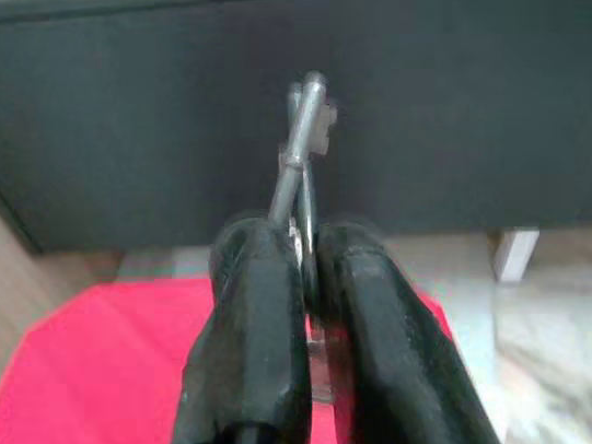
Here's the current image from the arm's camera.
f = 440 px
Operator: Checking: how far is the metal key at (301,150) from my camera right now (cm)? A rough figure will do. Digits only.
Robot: 10
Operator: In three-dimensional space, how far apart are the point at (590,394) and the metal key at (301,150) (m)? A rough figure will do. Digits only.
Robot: 0.73
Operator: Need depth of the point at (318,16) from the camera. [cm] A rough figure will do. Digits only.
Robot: 39
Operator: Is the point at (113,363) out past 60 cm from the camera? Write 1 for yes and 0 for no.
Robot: 0
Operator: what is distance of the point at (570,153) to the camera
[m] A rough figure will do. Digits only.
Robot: 0.49
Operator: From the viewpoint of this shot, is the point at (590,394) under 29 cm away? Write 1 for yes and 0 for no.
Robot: 0
